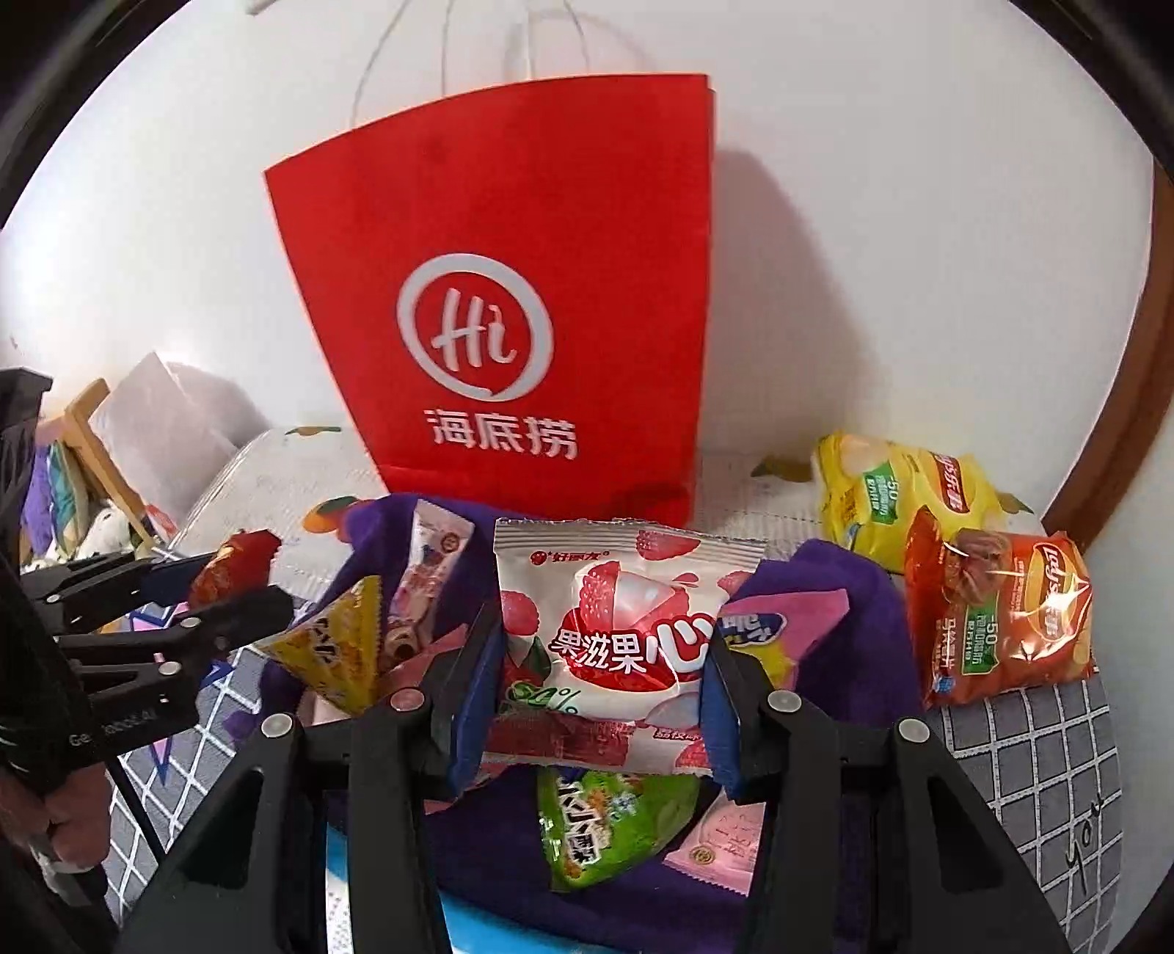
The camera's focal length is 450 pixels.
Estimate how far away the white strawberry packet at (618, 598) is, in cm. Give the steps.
Physical size ≈ 4.7 cm
Endpoints: (599, 719), (632, 520)
Size in pixels = √((632 - 599)² + (719 - 520)²) = 202 px
Depth = focal length · physical size / size in pixels = 450 · 4.7 / 202 = 10.5 cm
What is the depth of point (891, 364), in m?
0.291
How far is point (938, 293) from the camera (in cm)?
24.0
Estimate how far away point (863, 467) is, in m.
0.272
